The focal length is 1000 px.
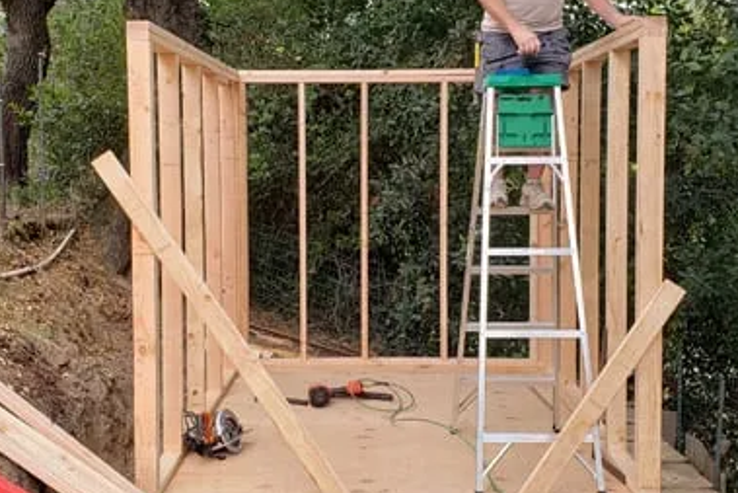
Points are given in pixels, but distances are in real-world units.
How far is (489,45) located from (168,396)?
2.11 metres

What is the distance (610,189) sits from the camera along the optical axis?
14.2 ft

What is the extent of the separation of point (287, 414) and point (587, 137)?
204cm

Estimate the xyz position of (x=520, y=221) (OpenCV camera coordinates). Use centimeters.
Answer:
(111, -19, 733)

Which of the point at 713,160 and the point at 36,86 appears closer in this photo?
the point at 713,160

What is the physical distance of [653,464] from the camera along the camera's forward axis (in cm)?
401

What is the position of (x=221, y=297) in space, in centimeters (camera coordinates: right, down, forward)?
(-86, 29, 580)

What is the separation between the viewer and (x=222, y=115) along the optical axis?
5944 millimetres

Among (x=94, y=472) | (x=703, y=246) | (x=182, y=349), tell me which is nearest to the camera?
(x=94, y=472)

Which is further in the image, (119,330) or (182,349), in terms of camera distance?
(119,330)

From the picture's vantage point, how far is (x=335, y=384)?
6.02 meters

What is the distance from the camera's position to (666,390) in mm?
6340

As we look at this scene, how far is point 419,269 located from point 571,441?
3.72 meters

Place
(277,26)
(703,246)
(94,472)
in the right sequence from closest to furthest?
(94,472)
(703,246)
(277,26)

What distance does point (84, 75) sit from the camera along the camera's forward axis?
8.50 metres

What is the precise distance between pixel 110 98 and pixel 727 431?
5462 mm

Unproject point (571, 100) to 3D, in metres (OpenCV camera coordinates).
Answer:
(1.08, -0.78, 5.34)

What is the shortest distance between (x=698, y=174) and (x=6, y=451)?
14.0ft

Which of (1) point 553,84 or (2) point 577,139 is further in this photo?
(2) point 577,139

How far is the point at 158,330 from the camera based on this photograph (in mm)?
4123

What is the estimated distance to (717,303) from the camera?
5573 mm

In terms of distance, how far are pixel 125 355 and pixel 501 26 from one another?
3532 millimetres

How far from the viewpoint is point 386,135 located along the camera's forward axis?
299 inches
